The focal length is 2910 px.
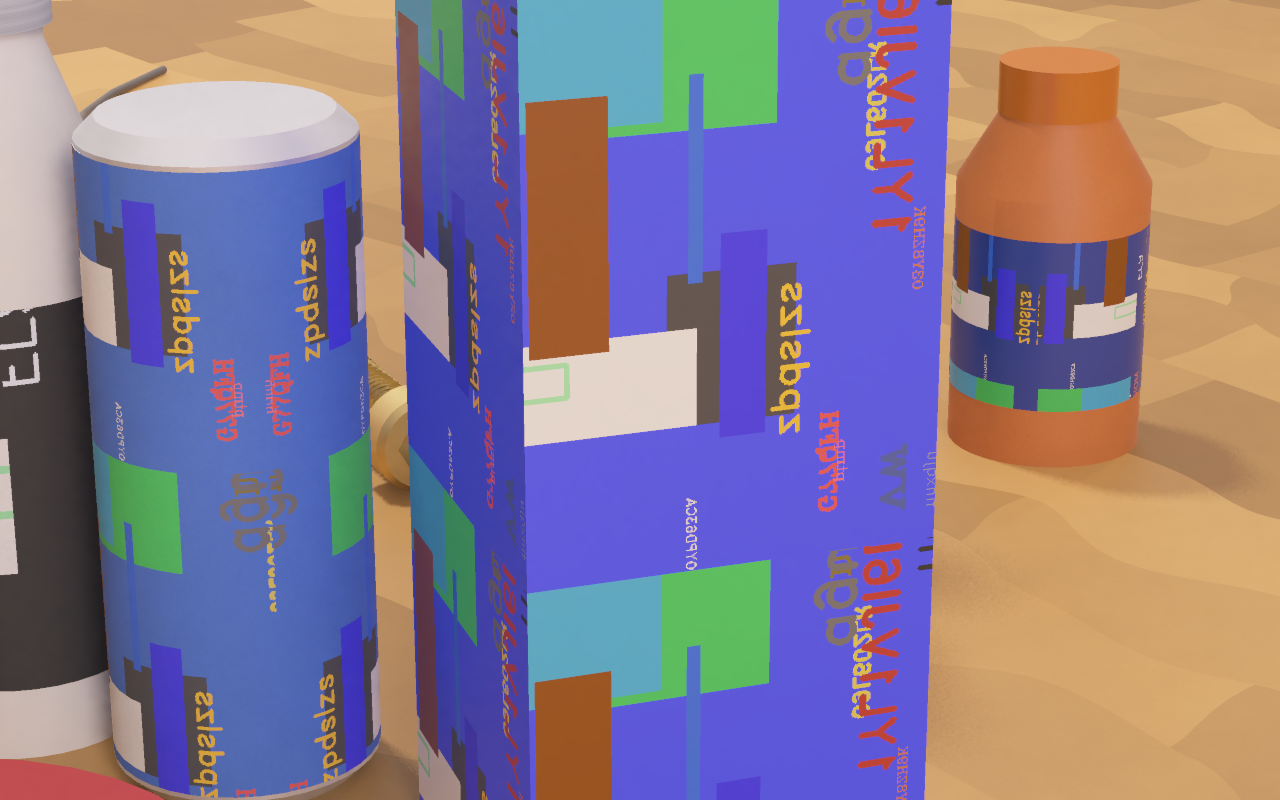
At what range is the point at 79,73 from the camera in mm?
1149

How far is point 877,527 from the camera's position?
48.3 centimetres

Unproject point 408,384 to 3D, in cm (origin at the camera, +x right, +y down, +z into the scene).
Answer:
(-4.2, -0.3, 52.5)

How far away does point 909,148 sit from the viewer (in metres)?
0.463

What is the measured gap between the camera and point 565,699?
0.474 meters

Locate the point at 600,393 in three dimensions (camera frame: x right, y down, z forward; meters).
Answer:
(-0.006, -0.001, 0.458)

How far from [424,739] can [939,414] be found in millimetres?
266

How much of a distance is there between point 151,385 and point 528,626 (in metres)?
0.104

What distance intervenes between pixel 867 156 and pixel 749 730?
99 mm

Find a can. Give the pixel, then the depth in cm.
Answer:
[231,436], 53.4 cm

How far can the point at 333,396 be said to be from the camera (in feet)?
1.780

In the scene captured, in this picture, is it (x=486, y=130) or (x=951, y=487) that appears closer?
(x=486, y=130)

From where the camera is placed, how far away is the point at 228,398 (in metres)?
0.531

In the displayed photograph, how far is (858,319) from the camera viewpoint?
46.9cm

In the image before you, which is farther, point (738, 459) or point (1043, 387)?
point (1043, 387)

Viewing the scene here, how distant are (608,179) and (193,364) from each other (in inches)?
4.53

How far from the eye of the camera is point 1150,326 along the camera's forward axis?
33.28 inches

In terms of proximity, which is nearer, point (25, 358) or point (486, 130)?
point (486, 130)
